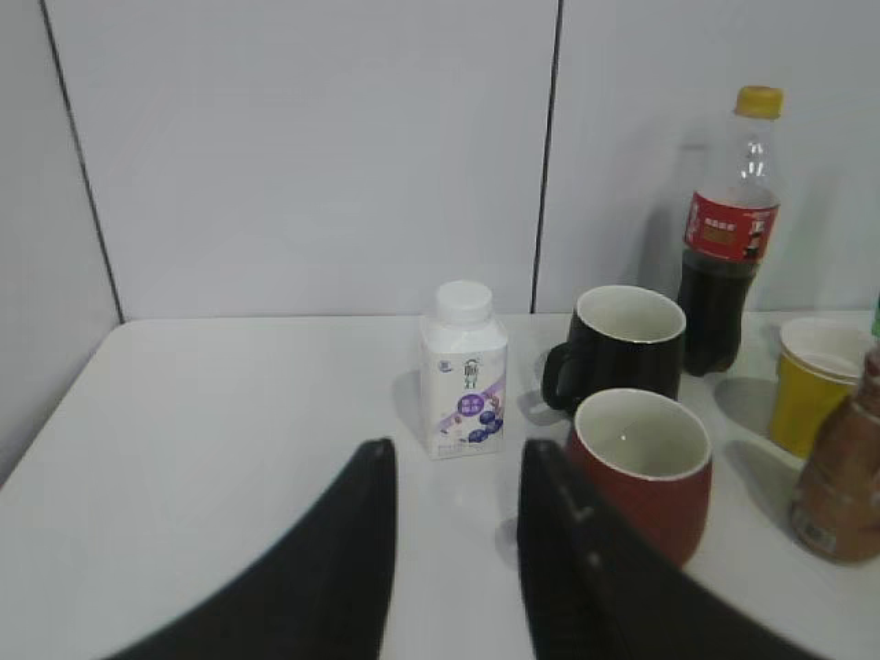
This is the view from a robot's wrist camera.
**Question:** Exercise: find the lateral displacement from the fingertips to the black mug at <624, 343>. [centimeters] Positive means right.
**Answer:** 12

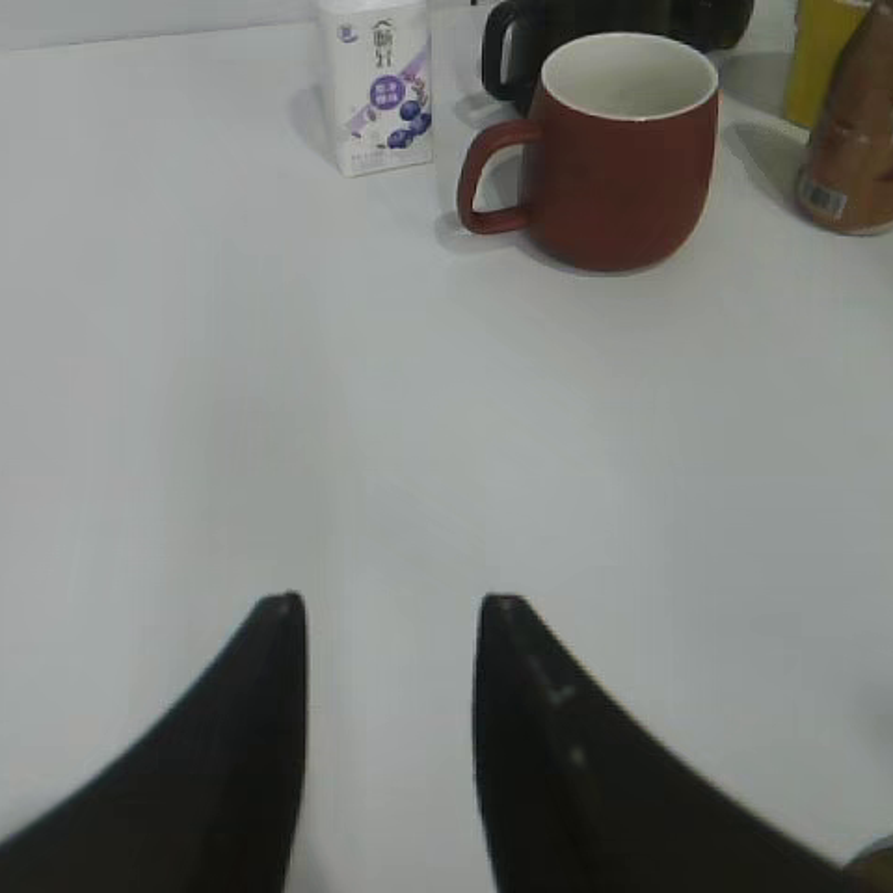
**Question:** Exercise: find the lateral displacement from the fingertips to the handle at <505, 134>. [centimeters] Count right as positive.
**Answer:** 6

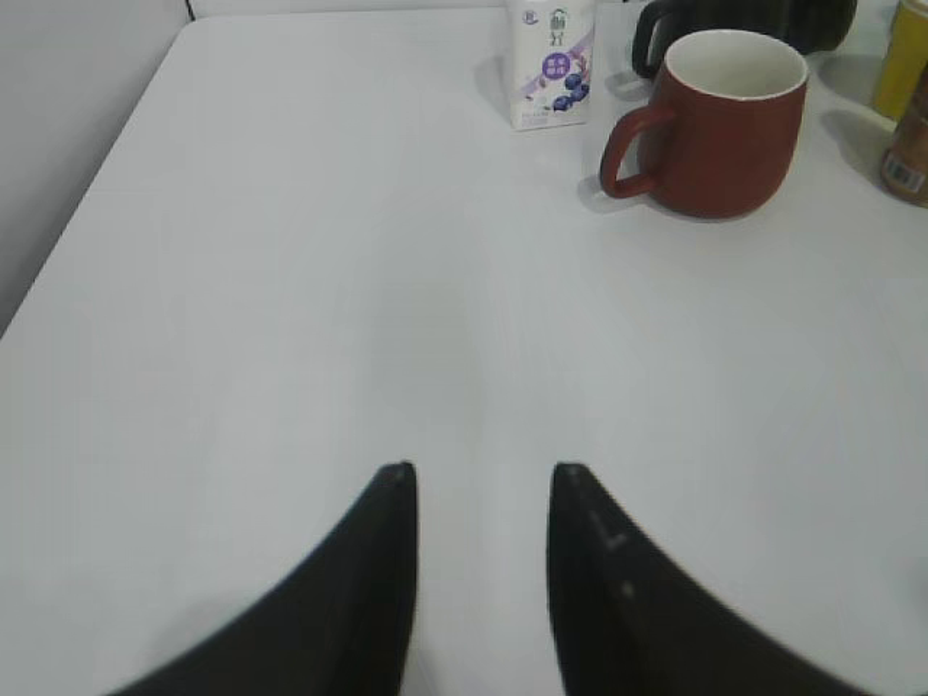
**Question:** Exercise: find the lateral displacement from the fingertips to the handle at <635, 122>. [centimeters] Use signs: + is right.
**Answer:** 9

